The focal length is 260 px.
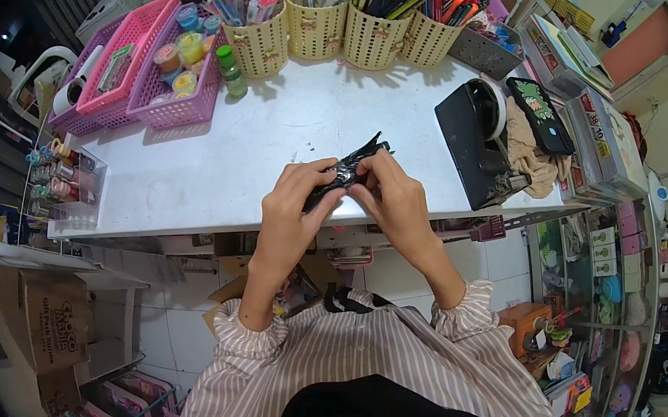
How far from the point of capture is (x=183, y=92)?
275mm

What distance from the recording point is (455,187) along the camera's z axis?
0.310 meters

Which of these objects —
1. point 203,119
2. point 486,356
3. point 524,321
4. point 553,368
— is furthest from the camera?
point 524,321

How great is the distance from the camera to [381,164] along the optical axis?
0.803ft

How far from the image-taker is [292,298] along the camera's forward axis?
1116mm

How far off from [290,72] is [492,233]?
0.811 m

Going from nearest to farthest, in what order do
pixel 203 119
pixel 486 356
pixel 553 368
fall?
pixel 486 356, pixel 203 119, pixel 553 368

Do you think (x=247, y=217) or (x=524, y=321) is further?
(x=524, y=321)

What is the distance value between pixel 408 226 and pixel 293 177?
0.405 ft

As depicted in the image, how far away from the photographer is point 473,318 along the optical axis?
0.918ft

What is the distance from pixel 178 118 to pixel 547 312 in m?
1.922

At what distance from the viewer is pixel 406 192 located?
243 millimetres

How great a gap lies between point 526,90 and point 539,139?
0.353 ft

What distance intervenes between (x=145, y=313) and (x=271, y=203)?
1.488 meters

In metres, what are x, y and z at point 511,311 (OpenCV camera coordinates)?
(1.093, 0.632, 1.224)

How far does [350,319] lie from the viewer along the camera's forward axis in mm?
446

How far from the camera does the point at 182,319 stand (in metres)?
1.171

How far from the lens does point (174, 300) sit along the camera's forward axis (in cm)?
116.8

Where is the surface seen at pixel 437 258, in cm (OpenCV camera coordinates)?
(11.7, 5.7, 27.2)

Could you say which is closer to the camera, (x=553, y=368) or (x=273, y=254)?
(x=273, y=254)

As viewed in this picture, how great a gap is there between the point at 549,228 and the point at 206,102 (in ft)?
5.818

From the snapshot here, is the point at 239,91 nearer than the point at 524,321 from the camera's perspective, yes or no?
Yes

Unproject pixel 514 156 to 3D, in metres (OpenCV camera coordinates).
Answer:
(0.264, -0.080, 0.308)
